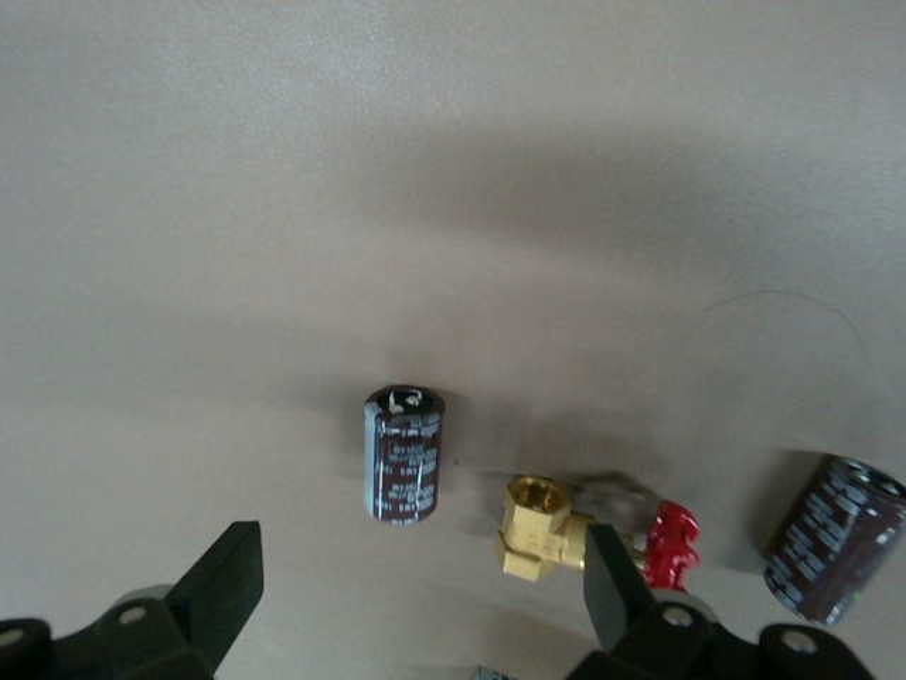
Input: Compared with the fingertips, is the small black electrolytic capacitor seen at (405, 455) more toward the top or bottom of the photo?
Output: top
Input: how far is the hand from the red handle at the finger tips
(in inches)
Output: 3.7
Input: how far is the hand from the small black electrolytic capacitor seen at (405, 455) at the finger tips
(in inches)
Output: 1.7
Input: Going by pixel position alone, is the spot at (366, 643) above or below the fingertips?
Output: below
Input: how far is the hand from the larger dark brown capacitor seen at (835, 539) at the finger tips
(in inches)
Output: 6.4
